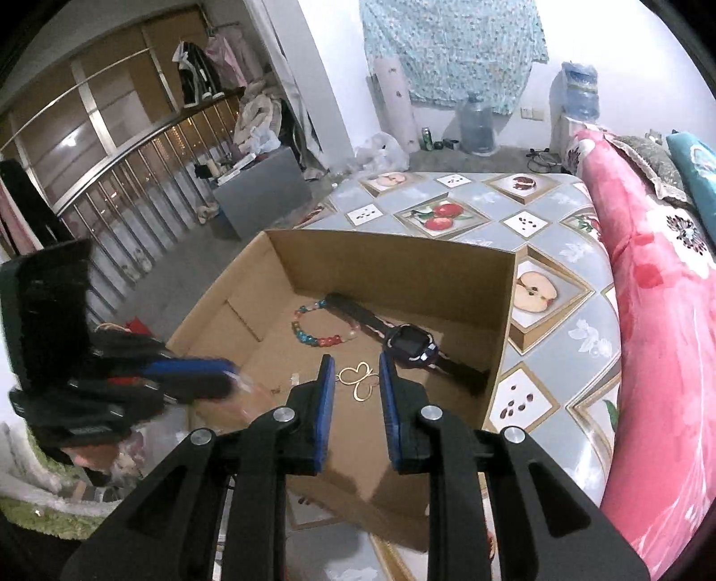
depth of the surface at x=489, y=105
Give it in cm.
I'd say 143.0 cm.
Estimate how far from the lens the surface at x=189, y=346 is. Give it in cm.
It's about 27.2 cm away.
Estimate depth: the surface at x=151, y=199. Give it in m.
Its depth is about 1.844 m.
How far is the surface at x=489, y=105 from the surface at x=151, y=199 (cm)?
Close to 283.9 cm.
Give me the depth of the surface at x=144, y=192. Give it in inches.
69.7 in.
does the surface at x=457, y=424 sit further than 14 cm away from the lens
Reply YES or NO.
NO.
